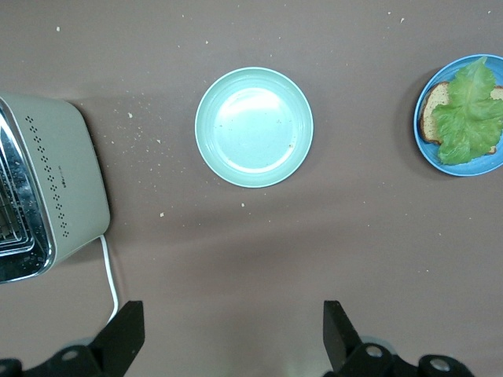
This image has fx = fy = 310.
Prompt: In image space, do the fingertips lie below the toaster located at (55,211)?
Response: Yes

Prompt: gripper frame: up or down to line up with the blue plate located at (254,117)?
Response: Up

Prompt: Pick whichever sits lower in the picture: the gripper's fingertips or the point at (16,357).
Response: The point at (16,357)

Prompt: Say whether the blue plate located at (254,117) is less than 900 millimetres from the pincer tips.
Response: Yes

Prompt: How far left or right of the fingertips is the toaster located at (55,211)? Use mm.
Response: 255 millimetres to the left

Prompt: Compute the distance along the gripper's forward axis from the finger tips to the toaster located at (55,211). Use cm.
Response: About 24.0 centimetres

